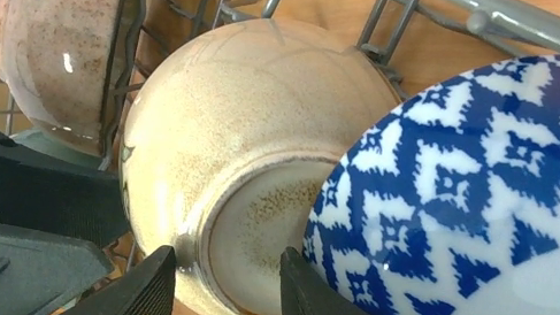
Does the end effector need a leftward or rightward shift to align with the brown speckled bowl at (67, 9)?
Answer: left
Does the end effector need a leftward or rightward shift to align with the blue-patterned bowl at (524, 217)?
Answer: right
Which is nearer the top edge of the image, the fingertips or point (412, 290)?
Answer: the fingertips
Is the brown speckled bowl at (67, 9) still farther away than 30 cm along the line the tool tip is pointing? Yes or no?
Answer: no
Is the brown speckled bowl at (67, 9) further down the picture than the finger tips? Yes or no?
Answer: no
